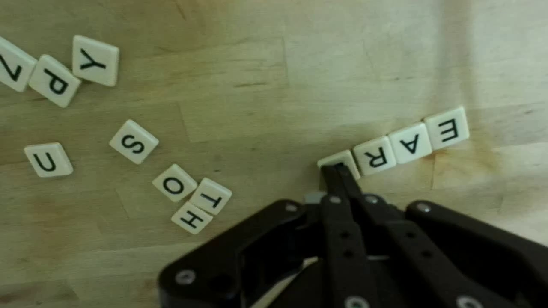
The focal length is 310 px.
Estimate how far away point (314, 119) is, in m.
0.161
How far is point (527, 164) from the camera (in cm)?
17.2
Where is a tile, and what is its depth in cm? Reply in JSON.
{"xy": [134, 141], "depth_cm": 16.3}
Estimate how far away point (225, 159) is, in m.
0.173
